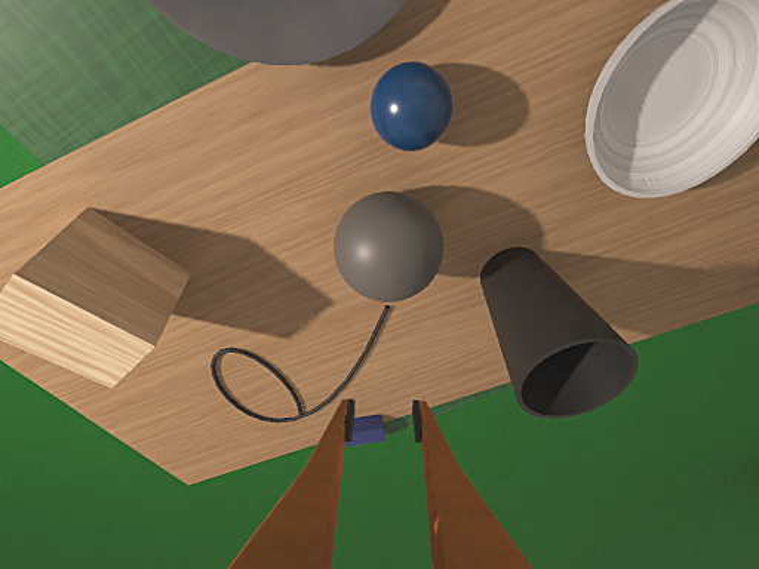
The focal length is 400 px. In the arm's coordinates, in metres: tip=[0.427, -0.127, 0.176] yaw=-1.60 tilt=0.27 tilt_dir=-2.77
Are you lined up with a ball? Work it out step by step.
Ball: at (389, 246)
Spot straight below the gripper: (365, 250)
Error right in the picture ≈ 0.013 m
Error up in the picture ≈ 0.003 m
Picture right, in the arm's axes = (cos(yaw), sin(yaw)) = (cos(-1.60), sin(-1.60)) = (-0.029, -1.000)
Picture up, in the arm's axes = (-sin(yaw), cos(yaw)) = (1.000, -0.029)
Move = error right × picture right + error up × picture up = 0.013 × (-0.029, -1.000) + 0.003 × (1.000, -0.029) = (0.003, -0.013) m
Goal = tip + move = (0.427, -0.127) + (0.003, -0.013) = (0.430, -0.140) m
Length of the move = √(0.003² + (-0.013)²) = 0.013 m
Lined up (within 0.02 m)? 0.013 < 0.02, so yes
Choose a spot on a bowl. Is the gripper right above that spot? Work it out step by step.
Bowl: at (676, 98)
Spot straight below the gripper: (365, 250)
Error right in the picture ≈ 0.187 m
Error up in the picture ≈ 0.060 m
Picture right, in the arm's axes = (cos(yaw), sin(yaw)) = (cos(-1.60), sin(-1.60)) = (-0.029, -1.000)
Picture up, in the arm's axes = (-sin(yaw), cos(yaw)) = (1.000, -0.029)
Move = error right × picture right + error up × picture up = 0.187 × (-0.029, -1.000) + 0.060 × (1.000, -0.029) = (0.055, -0.189) m
Goal = tip + move = (0.427, -0.127) + (0.055, -0.189) = (0.482, -0.316) m
Length of the move = √(0.055² + (-0.189)²) = 0.197 m
Lined up (within 0.02 m)? 0.197 ≥ 0.02, so no
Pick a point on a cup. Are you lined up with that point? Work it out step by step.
Cup: at (549, 326)
Spot straight below the gripper: (365, 250)
Error right in the picture ≈ 0.098 m
Error up in the picture ≈ -0.035 m
Picture right, in the arm's axes = (cos(yaw), sin(yaw)) = (cos(-1.60), sin(-1.60)) = (-0.029, -1.000)
Picture up, in the arm's axes = (-sin(yaw), cos(yaw)) = (1.000, -0.029)
Move = error right × picture right + error up × picture up = 0.098 × (-0.029, -1.000) + (-0.035) × (1.000, -0.029) = (-0.038, -0.097) m
Goal = tip + move = (0.427, -0.127) + (-0.038, -0.097) = (0.389, -0.224) m
Length of the move = √((-0.038)² + (-0.097)²) = 0.104 m
Lined up (within 0.02 m)? 0.104 ≥ 0.02, so no
